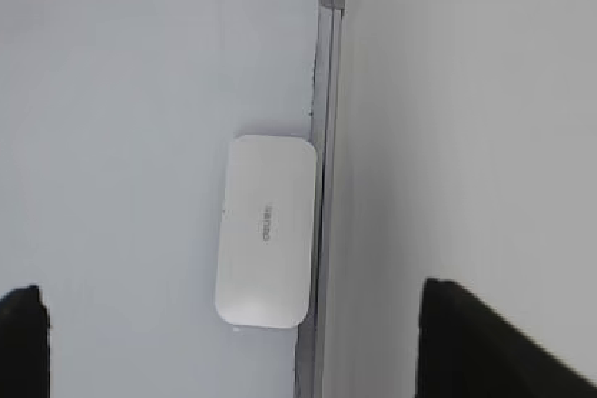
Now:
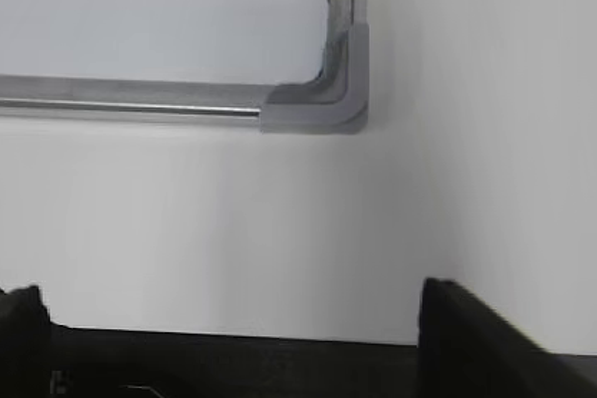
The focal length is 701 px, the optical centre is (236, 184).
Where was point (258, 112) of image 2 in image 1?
out of view
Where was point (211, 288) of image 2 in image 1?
out of view
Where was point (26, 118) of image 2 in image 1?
out of view
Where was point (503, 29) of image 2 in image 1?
out of view
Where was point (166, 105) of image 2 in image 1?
out of view
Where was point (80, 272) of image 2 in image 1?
out of view
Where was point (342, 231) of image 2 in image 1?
out of view
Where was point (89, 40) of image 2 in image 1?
out of view
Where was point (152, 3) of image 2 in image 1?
out of view
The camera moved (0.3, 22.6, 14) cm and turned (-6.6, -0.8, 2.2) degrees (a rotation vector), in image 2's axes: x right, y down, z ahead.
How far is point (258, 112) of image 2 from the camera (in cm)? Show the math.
Same point in image 1: out of view, so can't triangulate
Depth ≈ 30.7 cm
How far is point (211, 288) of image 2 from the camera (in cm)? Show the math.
Same point in image 1: out of view, so can't triangulate
Depth ≈ 30.5 cm
